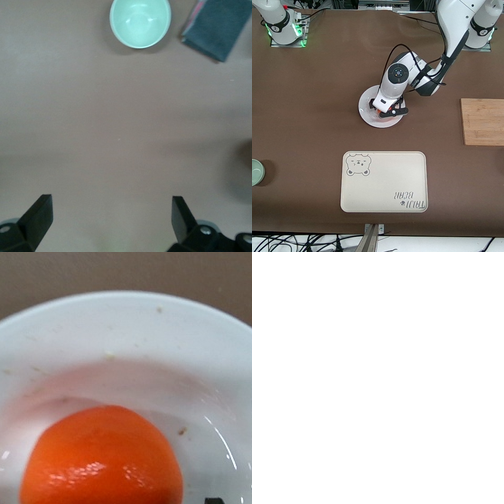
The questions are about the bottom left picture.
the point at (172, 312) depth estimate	16.0 cm
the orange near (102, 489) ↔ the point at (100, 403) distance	5.5 cm
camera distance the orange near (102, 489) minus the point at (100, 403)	-4.5 cm
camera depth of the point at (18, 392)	17.3 cm
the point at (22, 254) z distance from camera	17.3 cm
